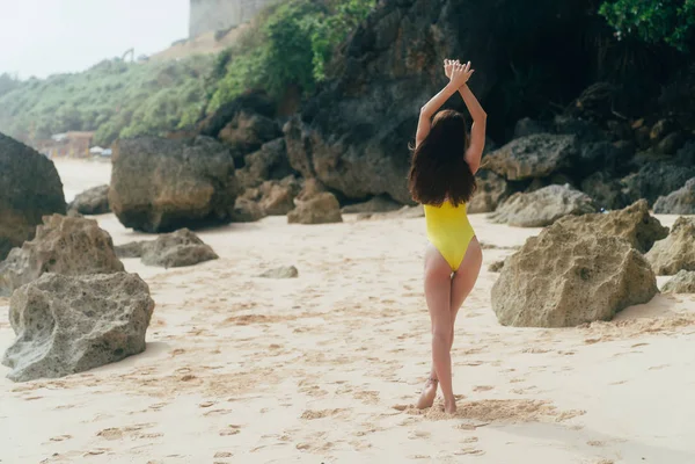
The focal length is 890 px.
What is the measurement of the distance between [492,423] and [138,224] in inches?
457

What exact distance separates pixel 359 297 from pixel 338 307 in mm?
438

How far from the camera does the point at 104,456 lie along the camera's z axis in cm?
352

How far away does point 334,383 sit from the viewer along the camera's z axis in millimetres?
4586

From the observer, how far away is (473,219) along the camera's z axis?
12.7m

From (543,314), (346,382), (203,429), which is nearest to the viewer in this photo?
(203,429)

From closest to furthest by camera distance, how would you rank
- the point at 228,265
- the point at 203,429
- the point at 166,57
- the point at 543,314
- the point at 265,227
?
the point at 203,429, the point at 543,314, the point at 228,265, the point at 265,227, the point at 166,57

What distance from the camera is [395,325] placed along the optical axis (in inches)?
245

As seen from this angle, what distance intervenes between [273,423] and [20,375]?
6.87 ft

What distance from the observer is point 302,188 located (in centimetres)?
1836

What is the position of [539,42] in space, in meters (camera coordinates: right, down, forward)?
(3.90, -3.86, 18.03)

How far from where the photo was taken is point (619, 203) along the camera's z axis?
1289 cm

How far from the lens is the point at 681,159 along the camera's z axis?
14273 millimetres

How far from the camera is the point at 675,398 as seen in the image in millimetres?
3486

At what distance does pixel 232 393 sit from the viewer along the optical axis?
4.52m

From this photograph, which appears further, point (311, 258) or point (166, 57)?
point (166, 57)

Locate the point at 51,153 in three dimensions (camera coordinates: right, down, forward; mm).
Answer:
(-15076, -3983, 45094)

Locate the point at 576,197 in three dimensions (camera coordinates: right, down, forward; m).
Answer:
(2.98, -0.44, 11.52)

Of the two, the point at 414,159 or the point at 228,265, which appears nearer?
the point at 414,159

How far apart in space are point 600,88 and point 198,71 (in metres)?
35.5

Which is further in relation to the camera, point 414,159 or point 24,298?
point 24,298

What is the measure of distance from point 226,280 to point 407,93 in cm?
861

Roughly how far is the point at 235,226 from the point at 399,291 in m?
7.34
